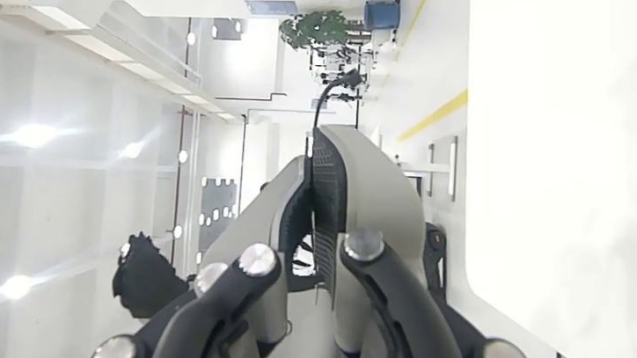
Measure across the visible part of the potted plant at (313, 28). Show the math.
True span ≈ 112.1 cm
Edge pixels: (280, 33), (349, 24)
Span in the image = √((349 - 280)² + (33 - 24)²) = 70 px
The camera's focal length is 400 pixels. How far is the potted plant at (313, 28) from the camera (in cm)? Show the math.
Distance from the camera = focal length · true span / span in the image = 400 · 112.1 / 70 = 640.6 cm
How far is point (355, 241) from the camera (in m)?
0.087
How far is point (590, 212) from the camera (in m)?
0.339
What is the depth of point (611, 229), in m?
0.311
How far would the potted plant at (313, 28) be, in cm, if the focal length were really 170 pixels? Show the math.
Distance from the camera = focal length · true span / span in the image = 170 · 112.1 / 70 = 272.2 cm
